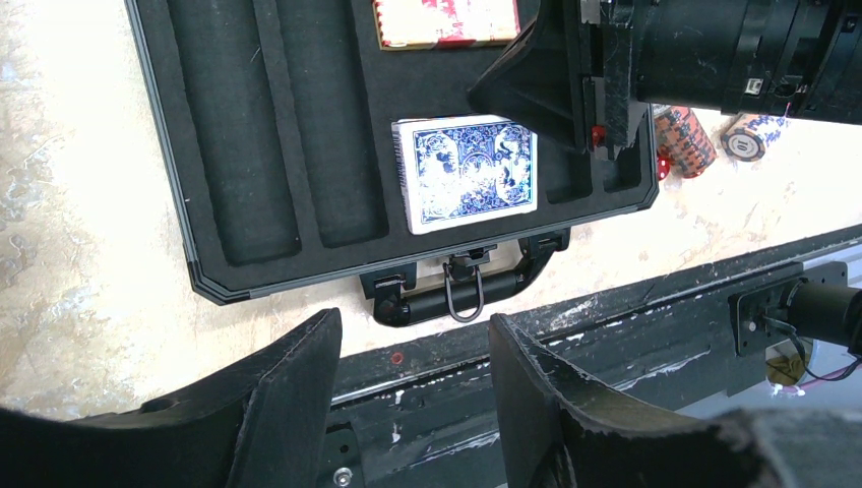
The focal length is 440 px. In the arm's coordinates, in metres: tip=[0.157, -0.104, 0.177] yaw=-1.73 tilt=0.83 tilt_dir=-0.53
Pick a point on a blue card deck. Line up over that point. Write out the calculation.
Blue card deck: pixel (465, 157)
Spot straight below the gripper: (348, 273)
Error right in the picture ≈ 0.070 m
Error up in the picture ≈ 0.070 m
Picture right, in the arm's axes = (cos(yaw), sin(yaw)) = (cos(-1.73), sin(-1.73)) = (-0.159, -0.987)
Picture up, in the arm's axes = (-sin(yaw), cos(yaw)) = (0.987, -0.159)
Move = error right × picture right + error up × picture up = 0.070 × (-0.159, -0.987) + 0.070 × (0.987, -0.159) = (0.058, -0.080) m
Goal = tip + move = (0.157, -0.104) + (0.058, -0.080) = (0.215, -0.184) m
Length of the move = √(0.058² + (-0.080)²) = 0.099 m
Lined up already (within 0.02 m)? 0.099 ≥ 0.02, so no
